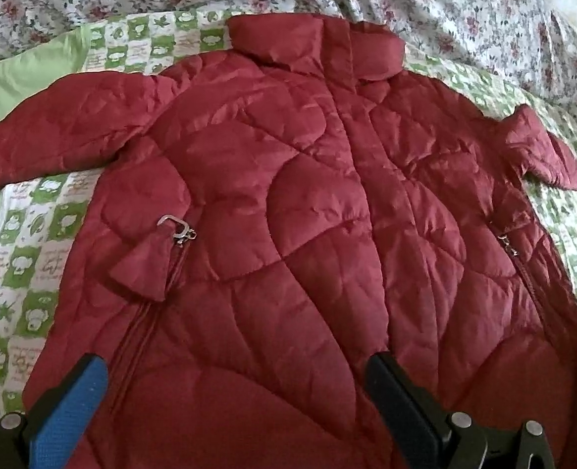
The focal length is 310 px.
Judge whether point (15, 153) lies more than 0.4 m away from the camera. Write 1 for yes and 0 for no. 0
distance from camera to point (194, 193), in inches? 7.6 in.
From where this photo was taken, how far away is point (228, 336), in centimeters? 13.8 cm.
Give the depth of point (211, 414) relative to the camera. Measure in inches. 4.5 in.
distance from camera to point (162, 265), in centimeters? 15.6 cm.
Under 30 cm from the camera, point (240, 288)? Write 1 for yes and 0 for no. 1
